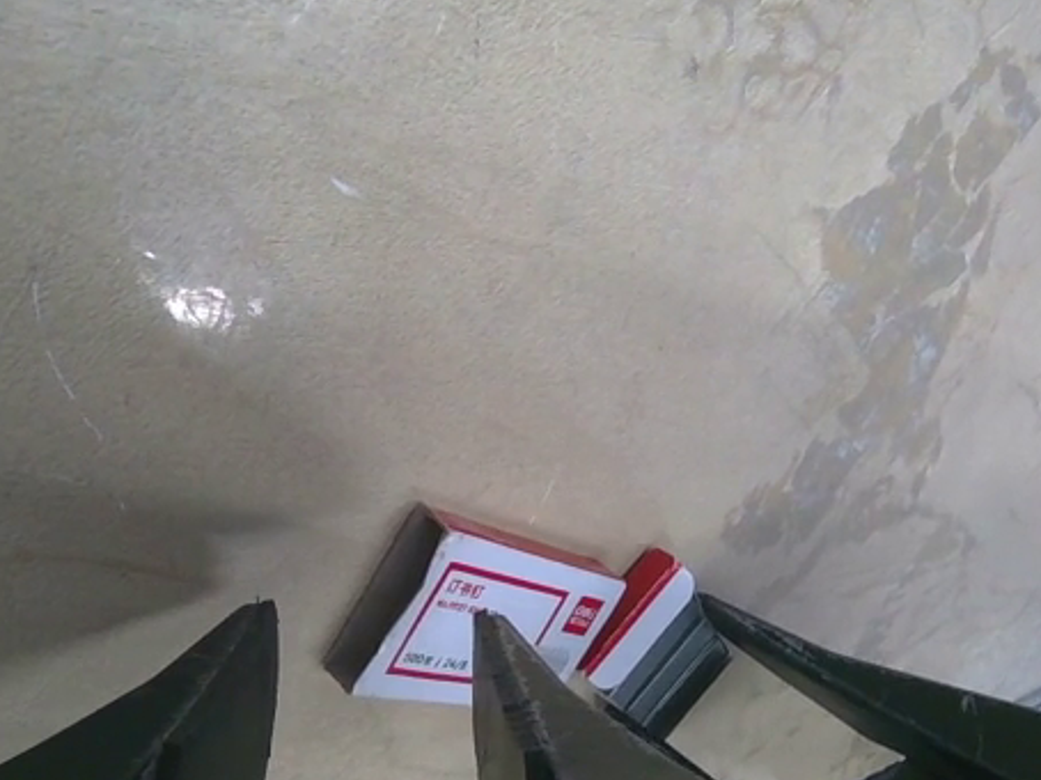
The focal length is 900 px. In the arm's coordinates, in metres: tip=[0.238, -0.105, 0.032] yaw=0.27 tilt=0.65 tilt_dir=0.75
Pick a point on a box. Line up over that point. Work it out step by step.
Box: pixel (450, 567)
Spot straight below the gripper: (306, 554)
Gap right in the image ≈ 0.025 m
Gap up in the image ≈ -0.007 m
Image right, in the arm's axes = (cos(yaw), sin(yaw)) = (cos(0.27), sin(0.27)) = (0.964, 0.267)
Image up, in the arm's axes = (-sin(yaw), cos(yaw)) = (-0.267, 0.964)
Move = gap right · image right + gap up · image up = 0.025 · (0.964, 0.267) + (-0.007) · (-0.267, 0.964) = (0.026, 0.000) m
New position = tip + move = (0.238, -0.105) + (0.026, 0.000) = (0.264, -0.105) m
Length of the move = √(0.026² + 0.000²) = 0.026 m
Lined up already (within 0.02 m)? 0.026 ≥ 0.02, so no
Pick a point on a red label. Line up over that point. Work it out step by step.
Red label: pixel (588, 606)
Spot straight below the gripper: (306, 554)
Gap right in the image ≈ 0.067 m
Gap up in the image ≈ -0.037 m
Image right, in the arm's axes = (cos(yaw), sin(yaw)) = (cos(0.27), sin(0.27)) = (0.964, 0.267)
Image up, in the arm's axes = (-sin(yaw), cos(yaw)) = (-0.267, 0.964)
Move = gap right · image right + gap up · image up = 0.067 · (0.964, 0.267) + (-0.037) · (-0.267, 0.964) = (0.074, -0.018) m
New position = tip + move = (0.238, -0.105) + (0.074, -0.018) = (0.312, -0.123) m
Length of the move = √(0.074² + (-0.018)²) = 0.076 m
Lined up already (within 0.02 m)? 0.076 ≥ 0.02, so no
